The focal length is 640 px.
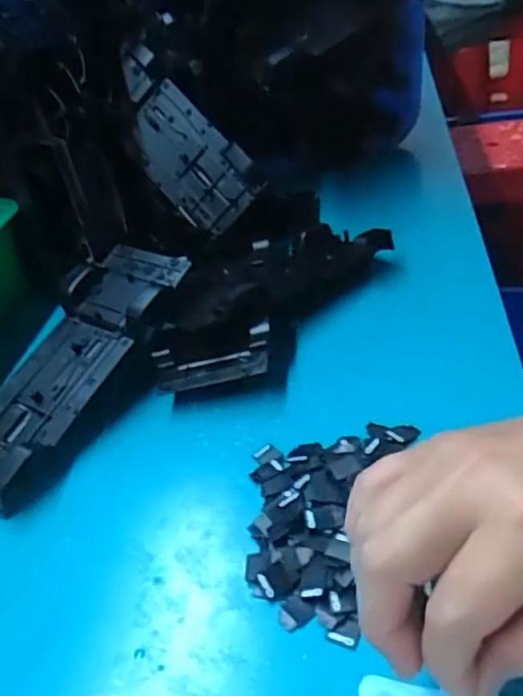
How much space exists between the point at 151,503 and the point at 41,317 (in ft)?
0.899

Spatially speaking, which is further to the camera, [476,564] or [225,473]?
[225,473]

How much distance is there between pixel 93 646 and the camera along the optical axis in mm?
293

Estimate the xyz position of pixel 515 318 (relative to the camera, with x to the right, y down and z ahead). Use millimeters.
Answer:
(459, -53, 1169)

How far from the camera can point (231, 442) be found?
0.384 meters

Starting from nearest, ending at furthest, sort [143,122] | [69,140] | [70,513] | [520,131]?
[70,513] < [69,140] < [143,122] < [520,131]

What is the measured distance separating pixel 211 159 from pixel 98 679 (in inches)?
14.93

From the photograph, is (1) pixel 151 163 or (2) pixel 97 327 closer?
(2) pixel 97 327

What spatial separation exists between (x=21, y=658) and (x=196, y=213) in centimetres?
34.5

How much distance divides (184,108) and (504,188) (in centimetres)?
96.6

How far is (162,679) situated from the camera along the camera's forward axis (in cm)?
27.7

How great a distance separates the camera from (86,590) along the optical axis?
319 millimetres

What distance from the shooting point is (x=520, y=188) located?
132.1 cm

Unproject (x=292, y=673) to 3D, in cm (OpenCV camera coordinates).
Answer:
(1.3, 13.7, 27.3)

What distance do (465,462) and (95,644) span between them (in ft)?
0.622

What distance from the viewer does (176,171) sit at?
0.531 m

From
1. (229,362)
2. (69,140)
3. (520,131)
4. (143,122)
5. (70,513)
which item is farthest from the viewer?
(520,131)

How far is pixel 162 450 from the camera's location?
15.07 inches

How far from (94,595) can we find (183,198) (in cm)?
32.5

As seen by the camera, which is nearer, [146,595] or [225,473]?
[146,595]

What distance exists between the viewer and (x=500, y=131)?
138.6cm

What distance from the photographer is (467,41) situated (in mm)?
2151

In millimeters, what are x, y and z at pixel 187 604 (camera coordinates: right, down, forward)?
(-35, 121, 303)
